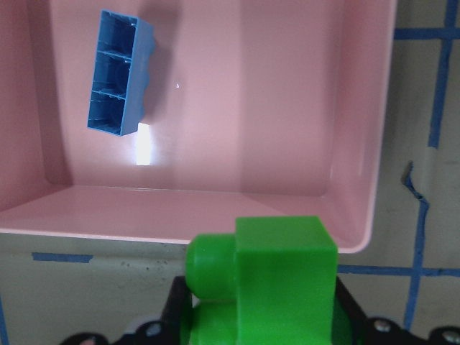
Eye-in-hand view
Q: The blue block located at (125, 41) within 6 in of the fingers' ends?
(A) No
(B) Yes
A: (A) No
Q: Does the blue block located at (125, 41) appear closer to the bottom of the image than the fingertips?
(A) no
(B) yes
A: (A) no
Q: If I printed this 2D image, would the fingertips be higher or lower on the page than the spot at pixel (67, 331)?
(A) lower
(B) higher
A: (B) higher
